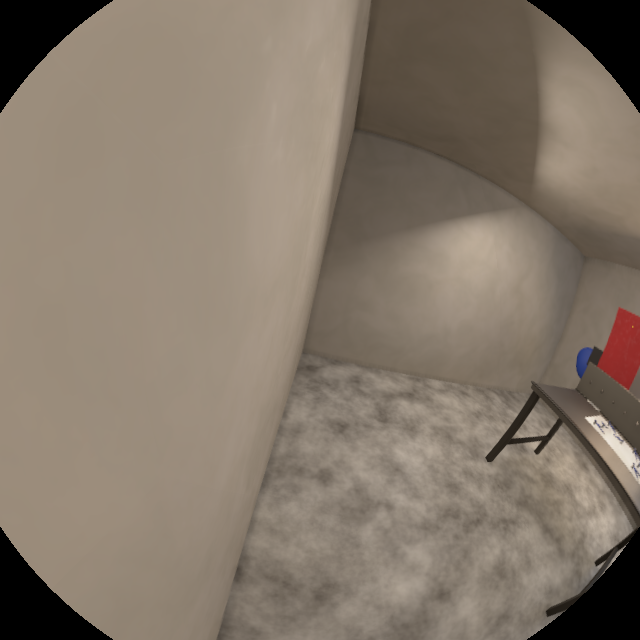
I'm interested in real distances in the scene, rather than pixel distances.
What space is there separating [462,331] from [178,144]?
9.062ft

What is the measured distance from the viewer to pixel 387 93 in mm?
980

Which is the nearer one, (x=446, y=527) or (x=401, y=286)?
(x=446, y=527)

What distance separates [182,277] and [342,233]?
2074 mm

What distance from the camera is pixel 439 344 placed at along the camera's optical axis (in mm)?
2327

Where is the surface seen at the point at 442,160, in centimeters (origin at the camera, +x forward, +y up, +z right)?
(167.7, 159.7, 122.7)

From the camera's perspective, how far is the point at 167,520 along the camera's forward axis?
12.5cm

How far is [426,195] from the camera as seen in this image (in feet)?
6.00

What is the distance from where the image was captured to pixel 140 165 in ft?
0.22

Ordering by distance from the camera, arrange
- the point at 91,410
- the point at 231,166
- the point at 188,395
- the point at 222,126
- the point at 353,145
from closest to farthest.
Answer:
1. the point at 91,410
2. the point at 222,126
3. the point at 231,166
4. the point at 188,395
5. the point at 353,145

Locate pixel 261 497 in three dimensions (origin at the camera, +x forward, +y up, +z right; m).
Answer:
(0.900, -0.906, -0.299)

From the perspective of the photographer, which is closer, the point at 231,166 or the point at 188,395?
the point at 231,166

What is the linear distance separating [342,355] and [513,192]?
2.73 m

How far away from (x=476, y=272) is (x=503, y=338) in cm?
99.7

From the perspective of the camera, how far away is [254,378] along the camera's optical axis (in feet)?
1.43

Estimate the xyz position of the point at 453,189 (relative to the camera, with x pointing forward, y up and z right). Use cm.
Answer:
(176.9, 130.9, 133.9)

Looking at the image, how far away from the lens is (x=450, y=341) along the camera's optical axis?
7.561ft

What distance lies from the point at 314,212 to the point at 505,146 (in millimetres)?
1760

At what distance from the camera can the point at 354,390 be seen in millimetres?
2007

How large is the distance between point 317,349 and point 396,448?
1337mm

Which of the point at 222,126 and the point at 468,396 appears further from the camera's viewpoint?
the point at 468,396

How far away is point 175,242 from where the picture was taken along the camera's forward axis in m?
0.12

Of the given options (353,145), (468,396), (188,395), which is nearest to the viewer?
(188,395)
